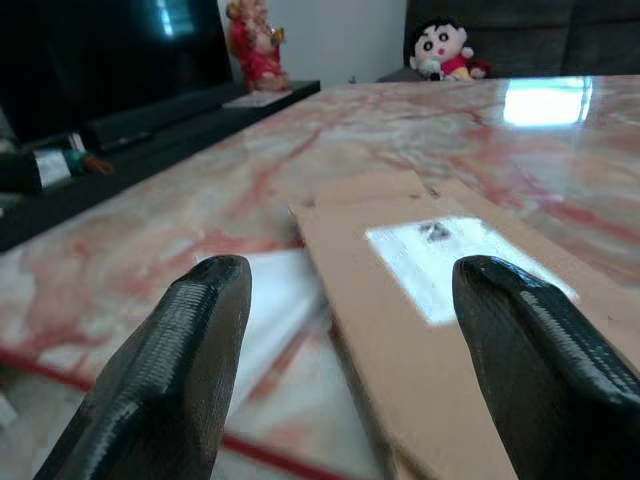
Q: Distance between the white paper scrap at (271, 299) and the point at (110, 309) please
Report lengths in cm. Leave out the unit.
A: 11.7
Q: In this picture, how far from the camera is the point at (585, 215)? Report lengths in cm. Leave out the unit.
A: 32.1
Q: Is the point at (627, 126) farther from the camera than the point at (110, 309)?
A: yes
